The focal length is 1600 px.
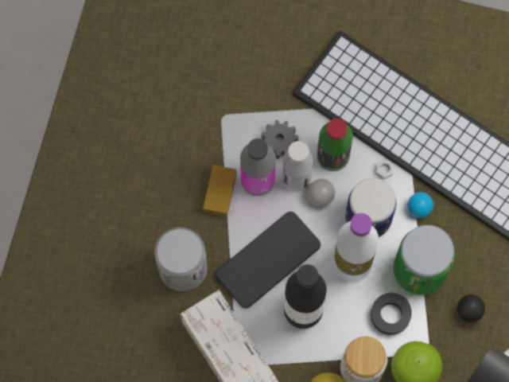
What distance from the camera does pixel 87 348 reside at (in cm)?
242.6

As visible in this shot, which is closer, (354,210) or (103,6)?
(354,210)

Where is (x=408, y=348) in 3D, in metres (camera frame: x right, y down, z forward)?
(0.226, 0.232, 2.359)

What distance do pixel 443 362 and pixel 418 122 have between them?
0.38 m

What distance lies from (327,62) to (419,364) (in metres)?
0.51

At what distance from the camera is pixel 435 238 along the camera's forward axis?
7.697 feet

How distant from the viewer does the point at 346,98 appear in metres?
2.52

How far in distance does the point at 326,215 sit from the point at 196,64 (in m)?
0.32

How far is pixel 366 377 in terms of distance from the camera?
231.8cm

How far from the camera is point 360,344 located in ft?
7.61

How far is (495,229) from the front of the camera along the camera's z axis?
96.95 inches

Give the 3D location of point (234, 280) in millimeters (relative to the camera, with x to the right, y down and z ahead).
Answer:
(-31, 136, 2444)

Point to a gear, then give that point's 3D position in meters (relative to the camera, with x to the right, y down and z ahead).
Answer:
(280, 133), at (0.040, -0.090, 2.498)

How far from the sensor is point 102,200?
2492 mm

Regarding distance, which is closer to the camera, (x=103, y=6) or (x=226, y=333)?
(x=226, y=333)

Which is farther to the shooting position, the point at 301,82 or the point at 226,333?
the point at 301,82

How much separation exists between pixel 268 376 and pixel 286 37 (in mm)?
562

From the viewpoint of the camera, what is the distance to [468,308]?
2.40 m
